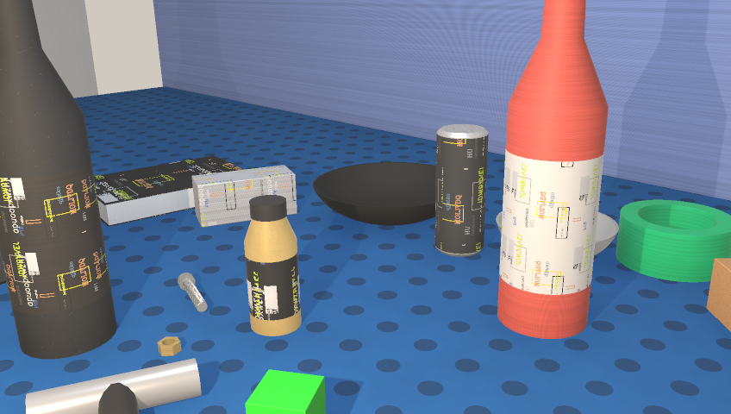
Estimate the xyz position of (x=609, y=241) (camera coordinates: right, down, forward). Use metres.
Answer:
(0.243, 0.035, 0.668)

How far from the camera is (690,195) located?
0.899 metres

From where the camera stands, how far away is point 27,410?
433mm

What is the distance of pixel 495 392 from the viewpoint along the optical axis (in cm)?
48.0

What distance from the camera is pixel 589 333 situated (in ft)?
1.829

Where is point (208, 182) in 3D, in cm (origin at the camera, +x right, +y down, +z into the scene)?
(-19.0, -3.0, 81.0)

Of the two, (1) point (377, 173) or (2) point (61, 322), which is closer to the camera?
(2) point (61, 322)

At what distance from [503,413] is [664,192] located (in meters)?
0.574

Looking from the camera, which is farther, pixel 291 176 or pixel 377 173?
pixel 377 173

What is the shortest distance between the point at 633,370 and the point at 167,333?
376mm

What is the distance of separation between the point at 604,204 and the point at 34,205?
0.668 m

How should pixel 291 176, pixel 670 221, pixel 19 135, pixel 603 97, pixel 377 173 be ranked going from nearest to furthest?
pixel 19 135, pixel 603 97, pixel 670 221, pixel 291 176, pixel 377 173

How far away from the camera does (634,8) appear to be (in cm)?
90.7

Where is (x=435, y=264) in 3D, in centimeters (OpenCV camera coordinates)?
(7.3, 6.0, 69.8)

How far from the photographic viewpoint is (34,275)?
1.675 feet

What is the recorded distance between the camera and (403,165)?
925mm

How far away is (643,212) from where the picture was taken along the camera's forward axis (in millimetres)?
714

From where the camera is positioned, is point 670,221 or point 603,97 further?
point 670,221

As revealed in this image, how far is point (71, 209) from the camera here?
509 millimetres

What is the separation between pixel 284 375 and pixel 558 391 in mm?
197

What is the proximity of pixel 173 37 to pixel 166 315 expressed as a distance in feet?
4.575

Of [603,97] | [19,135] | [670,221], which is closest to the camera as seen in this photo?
[19,135]

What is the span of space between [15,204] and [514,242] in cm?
38.1
